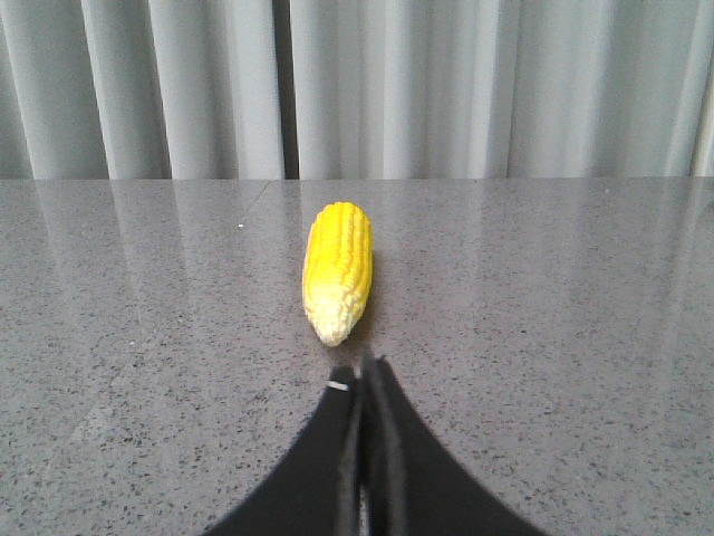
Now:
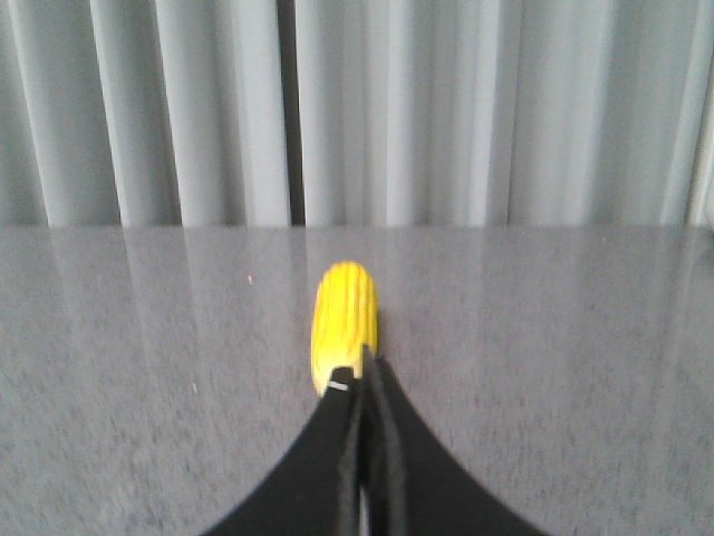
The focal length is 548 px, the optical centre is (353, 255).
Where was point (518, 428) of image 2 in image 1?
[519, 355]
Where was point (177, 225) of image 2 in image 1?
[167, 178]
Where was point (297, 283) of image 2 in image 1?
[290, 228]
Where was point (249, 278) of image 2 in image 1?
[240, 225]
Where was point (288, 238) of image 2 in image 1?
[281, 190]
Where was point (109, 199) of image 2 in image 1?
[96, 152]
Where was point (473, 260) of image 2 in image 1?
[472, 209]
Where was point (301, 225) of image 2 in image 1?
[295, 178]
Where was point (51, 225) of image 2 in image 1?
[36, 177]
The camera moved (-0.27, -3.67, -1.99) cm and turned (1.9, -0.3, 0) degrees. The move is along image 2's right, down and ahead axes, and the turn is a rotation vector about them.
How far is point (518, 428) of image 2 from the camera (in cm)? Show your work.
Match in image 1: (519, 355)
Lens distortion: small
With the camera's turn undone = (519, 355) rotated by (-1.9, 0.3, 0) degrees = (523, 374)
Parallax in y = 374 - 428 = -54 px
Pixels from centre = 374 - 255 = 119 px
Depth = (focal length × move down - pixels from centre × move ahead) / parallax = (548 × (-3.67) - 119 × (-1.99)) / (-54) = (-2011.16 - (-236.81)) / (-54) = -1774.35 / (-54) = 32.9 cm
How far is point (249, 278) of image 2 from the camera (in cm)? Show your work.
Match in image 1: (240, 225)
Lens distortion: small
With the camera's turn undone = (240, 225) rotated by (-1.9, 0.3, 0) degrees = (243, 243)
Parallax in y = 243 - 278 = -35 px
Pixels from centre = 243 - 255 = -12 px
Depth = (focal length × move down - pixels from centre × move ahead) / parallax = (548 × (-3.67) - (-12) × (-1.99)) / (-35) = (-2011.16 - 23.88) / (-35) = -2035.04 / (-35) = 58.1 cm
